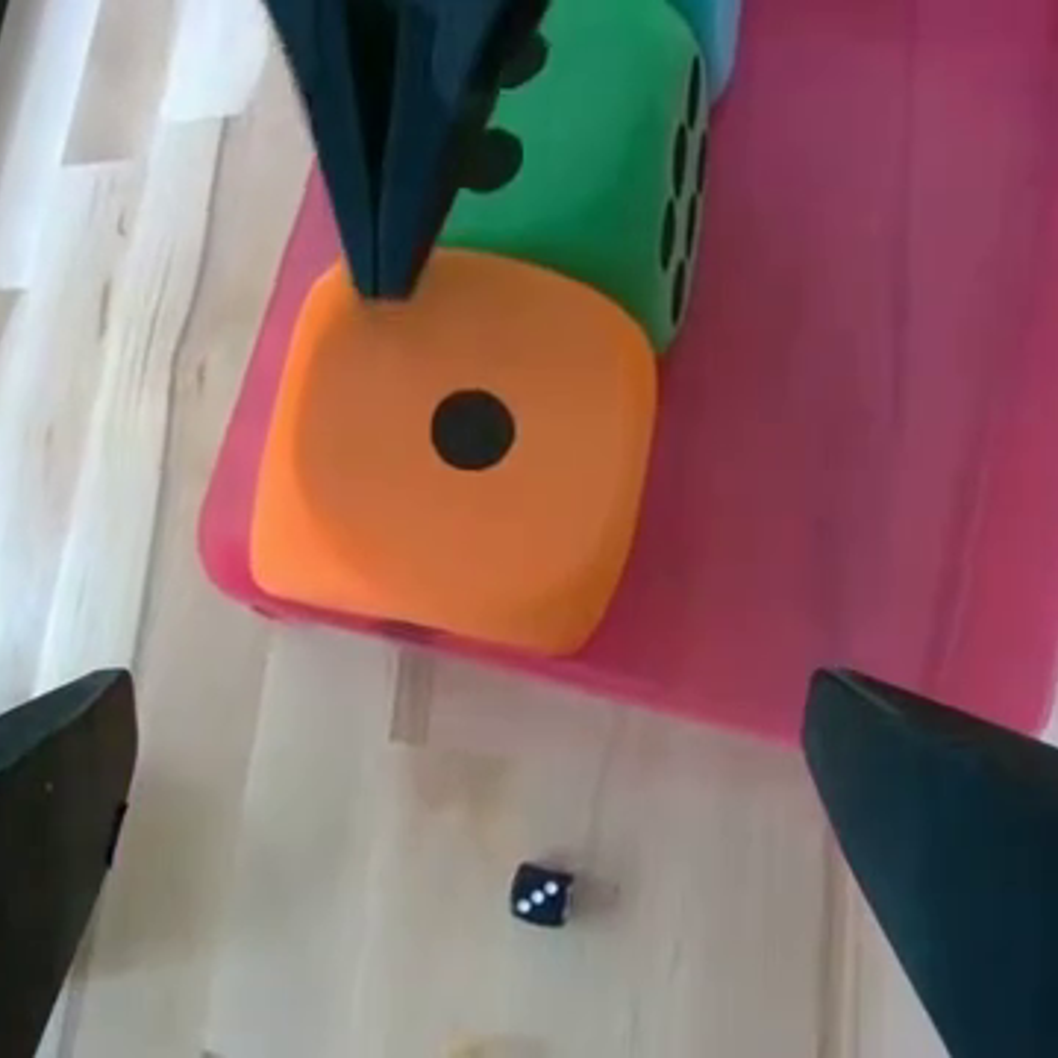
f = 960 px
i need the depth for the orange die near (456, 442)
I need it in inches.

about 7.8 inches

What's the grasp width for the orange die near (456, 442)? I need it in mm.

about 78 millimetres

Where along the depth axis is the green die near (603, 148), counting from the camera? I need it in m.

about 0.209 metres

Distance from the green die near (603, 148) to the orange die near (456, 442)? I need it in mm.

about 75 millimetres

